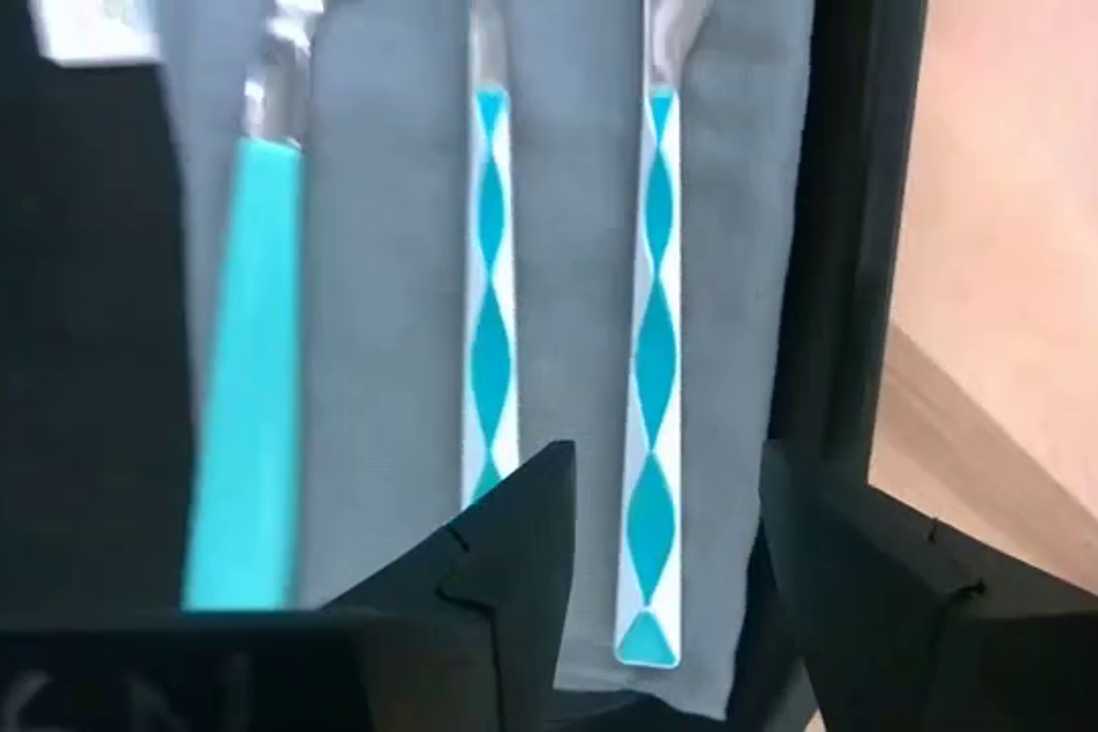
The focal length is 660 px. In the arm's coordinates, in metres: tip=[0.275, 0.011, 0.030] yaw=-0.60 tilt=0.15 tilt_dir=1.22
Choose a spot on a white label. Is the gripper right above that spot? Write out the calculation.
White label: pixel (92, 31)
Spot straight below the gripper: (676, 420)
Gap right in the picture: about -0.122 m
Gap up in the picture: about 0.079 m
Picture right, in the arm's axes = (cos(yaw), sin(yaw)) = (cos(-0.60), sin(-0.60)) = (0.825, -0.565)
Picture up, in the arm's axes = (-sin(yaw), cos(yaw)) = (0.565, 0.825)
Move = gap right * picture right + gap up * picture up = -0.122 * (0.825, -0.565) + 0.079 * (0.565, 0.825) = (-0.056, 0.134) m
Target = tip + move = (0.275, 0.011) + (-0.056, 0.134) = (0.219, 0.145) m
Length of the move = sqrt((-0.056)^2 + 0.134^2) = 0.145 m
Lined up (within 0.02 m)? 0.145 >= 0.02, so no
